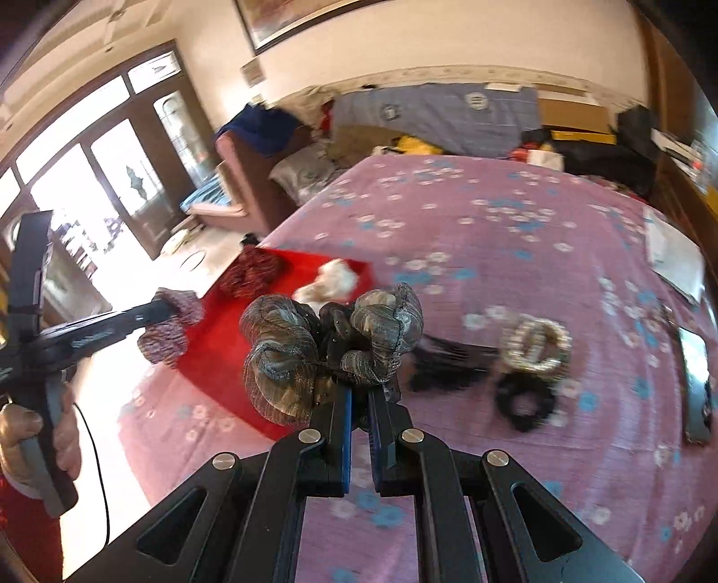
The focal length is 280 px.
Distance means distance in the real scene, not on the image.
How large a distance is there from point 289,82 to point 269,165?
3.614ft

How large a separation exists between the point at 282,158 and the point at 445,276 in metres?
1.759

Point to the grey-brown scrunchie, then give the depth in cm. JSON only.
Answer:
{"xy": [287, 354], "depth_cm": 12.5}

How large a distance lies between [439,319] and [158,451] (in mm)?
395

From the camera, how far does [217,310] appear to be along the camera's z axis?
1.298 ft

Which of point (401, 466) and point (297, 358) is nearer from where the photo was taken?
point (401, 466)

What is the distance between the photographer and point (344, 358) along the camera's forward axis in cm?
11.3

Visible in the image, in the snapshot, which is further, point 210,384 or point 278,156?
point 278,156

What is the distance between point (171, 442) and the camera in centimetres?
26.5

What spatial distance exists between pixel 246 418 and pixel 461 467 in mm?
264

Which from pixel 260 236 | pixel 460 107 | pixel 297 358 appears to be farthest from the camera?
pixel 260 236

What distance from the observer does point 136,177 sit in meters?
2.205

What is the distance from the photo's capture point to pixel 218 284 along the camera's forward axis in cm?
39.6

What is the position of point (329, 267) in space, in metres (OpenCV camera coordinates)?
(-0.030, -0.050, 0.327)

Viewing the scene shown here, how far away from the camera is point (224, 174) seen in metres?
1.608

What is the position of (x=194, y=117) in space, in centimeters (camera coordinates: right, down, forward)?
(-205.6, -245.7, 243.9)

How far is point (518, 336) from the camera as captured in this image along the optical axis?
25.2cm

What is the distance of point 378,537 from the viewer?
17.1 centimetres
